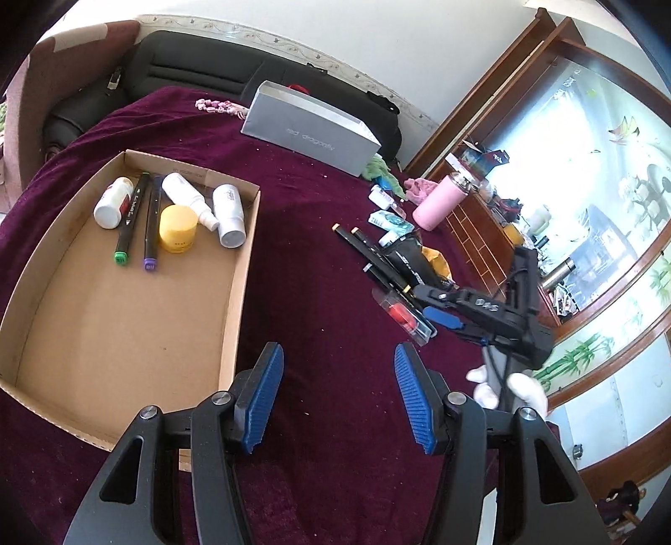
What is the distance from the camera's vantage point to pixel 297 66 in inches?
41.96

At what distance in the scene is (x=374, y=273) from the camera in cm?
36.0

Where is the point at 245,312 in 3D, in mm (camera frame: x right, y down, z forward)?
(-87, 27, 233)

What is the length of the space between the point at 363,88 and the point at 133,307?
179.7cm

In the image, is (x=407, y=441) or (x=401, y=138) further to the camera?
(x=401, y=138)

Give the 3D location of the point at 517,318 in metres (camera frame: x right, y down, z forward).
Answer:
(0.169, 0.033, 0.197)

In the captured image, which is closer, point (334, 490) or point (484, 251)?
point (334, 490)

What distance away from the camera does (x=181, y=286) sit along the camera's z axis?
0.20 metres

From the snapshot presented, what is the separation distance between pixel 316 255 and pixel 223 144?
273 millimetres

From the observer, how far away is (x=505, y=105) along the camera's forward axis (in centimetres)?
102.6

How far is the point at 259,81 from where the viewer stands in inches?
39.76

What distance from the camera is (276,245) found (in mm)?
307

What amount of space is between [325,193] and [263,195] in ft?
0.43

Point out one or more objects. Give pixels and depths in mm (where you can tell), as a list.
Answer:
- brown wooden cabinet (482, 233): 1054 mm
- large mirrored panel (587, 189)
- patterned border strip (294, 46)

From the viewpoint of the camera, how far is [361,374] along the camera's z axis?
0.26m

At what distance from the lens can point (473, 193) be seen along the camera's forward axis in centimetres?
112.8

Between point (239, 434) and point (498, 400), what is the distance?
0.815ft

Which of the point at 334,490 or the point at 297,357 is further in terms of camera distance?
the point at 297,357
